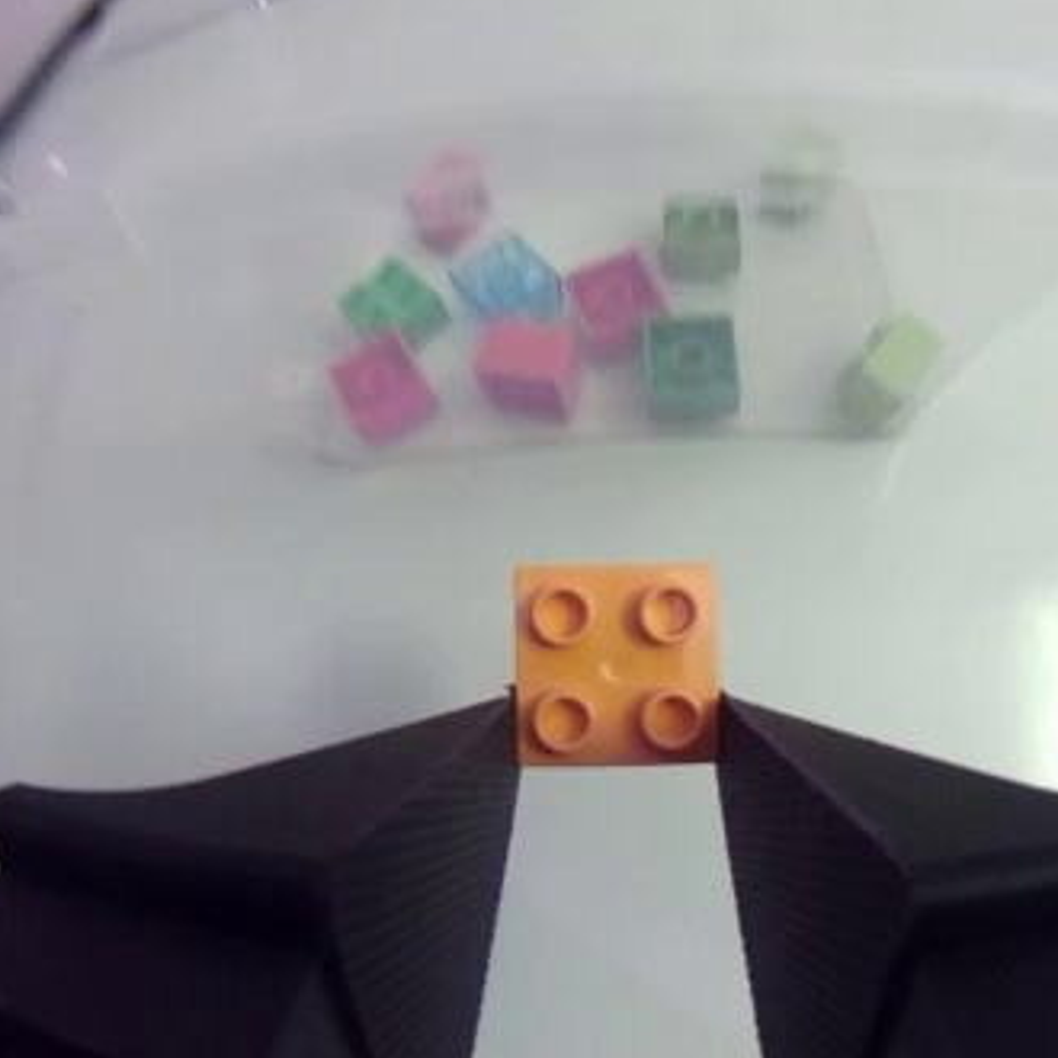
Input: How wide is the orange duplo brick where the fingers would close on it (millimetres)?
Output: 29 mm
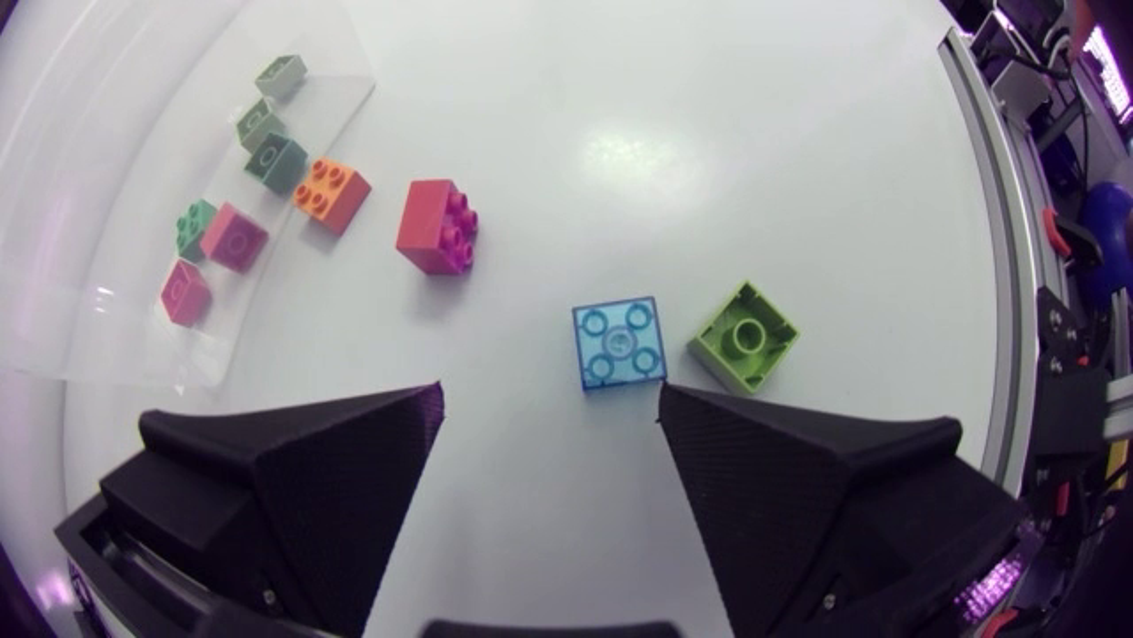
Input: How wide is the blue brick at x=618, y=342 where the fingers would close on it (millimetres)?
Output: 31 mm
